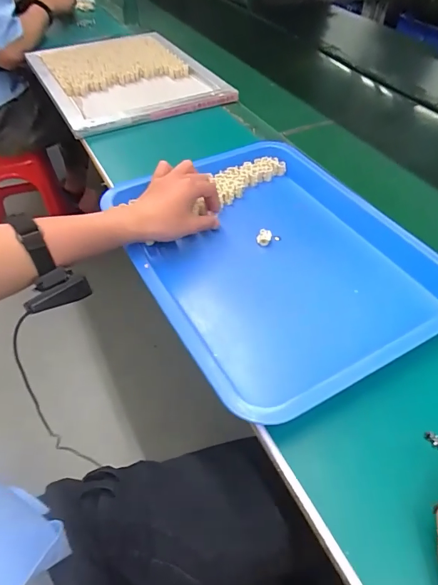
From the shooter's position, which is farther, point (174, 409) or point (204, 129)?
point (174, 409)

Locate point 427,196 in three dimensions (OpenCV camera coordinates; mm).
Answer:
(362, -166, 702)

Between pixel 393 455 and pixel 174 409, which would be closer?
pixel 393 455

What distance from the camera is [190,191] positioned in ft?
1.673

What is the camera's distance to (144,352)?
1.077 meters

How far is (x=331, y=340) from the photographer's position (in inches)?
24.96

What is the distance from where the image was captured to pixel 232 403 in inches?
15.18

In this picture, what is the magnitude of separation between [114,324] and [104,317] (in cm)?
3.1

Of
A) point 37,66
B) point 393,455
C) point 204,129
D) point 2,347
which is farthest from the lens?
point 2,347

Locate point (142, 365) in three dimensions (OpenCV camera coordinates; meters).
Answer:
(-0.205, 0.196, 1.088)

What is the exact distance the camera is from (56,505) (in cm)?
48.0

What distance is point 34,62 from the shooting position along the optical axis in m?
1.009

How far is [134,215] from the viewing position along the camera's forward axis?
0.496 m

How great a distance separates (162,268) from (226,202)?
0.511 feet

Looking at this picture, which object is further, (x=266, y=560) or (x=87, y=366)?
(x=87, y=366)

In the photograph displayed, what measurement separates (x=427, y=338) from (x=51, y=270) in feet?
1.371

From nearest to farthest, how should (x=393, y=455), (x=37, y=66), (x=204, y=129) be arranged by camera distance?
1. (x=393, y=455)
2. (x=204, y=129)
3. (x=37, y=66)

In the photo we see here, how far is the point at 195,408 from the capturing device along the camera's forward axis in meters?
1.088

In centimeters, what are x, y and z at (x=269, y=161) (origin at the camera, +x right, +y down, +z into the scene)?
(8.8, -22.5, 69.8)

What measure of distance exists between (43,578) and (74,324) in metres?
0.727

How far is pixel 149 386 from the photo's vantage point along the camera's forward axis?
3.597 feet

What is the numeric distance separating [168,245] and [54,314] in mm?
598

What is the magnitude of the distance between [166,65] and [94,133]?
34.4cm
